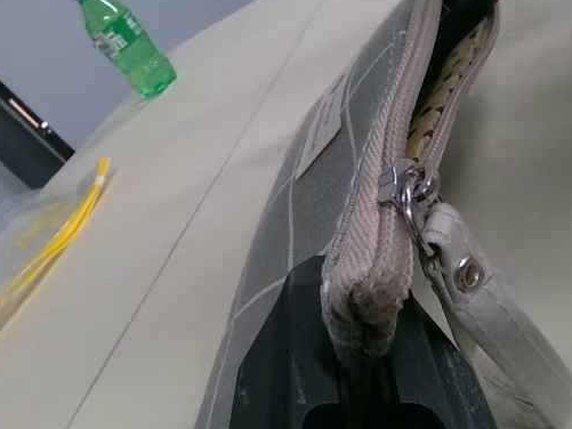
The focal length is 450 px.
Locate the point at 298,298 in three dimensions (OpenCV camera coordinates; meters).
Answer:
(0.002, 0.014, 0.073)

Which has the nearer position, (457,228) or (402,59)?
(457,228)

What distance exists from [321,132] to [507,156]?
70mm

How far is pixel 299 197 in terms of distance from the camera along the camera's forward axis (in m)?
0.15

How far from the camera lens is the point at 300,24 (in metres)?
0.48

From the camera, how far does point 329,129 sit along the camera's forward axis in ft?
0.49

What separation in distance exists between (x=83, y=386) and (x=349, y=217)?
20.6cm

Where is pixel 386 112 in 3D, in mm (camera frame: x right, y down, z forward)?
(22, -22, 100)

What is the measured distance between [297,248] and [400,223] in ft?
0.20

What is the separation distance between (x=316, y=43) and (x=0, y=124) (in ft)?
2.25

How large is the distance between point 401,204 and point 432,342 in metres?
0.02

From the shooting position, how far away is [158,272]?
0.874 ft

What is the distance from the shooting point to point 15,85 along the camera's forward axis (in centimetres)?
84.1

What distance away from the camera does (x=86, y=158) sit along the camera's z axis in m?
0.58

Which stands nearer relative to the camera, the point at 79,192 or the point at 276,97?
the point at 276,97

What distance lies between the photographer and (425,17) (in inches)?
4.74

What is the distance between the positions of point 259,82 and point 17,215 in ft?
1.01

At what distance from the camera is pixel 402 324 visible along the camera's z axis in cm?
7.0

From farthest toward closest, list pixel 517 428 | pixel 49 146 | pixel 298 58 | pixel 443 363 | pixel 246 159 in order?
pixel 49 146, pixel 298 58, pixel 246 159, pixel 517 428, pixel 443 363

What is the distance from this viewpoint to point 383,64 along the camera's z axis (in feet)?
0.41

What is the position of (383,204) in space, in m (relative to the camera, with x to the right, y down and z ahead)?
(0.016, -0.002, 0.076)

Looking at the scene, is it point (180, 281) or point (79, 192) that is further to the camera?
point (79, 192)

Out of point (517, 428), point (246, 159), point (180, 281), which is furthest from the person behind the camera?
point (246, 159)
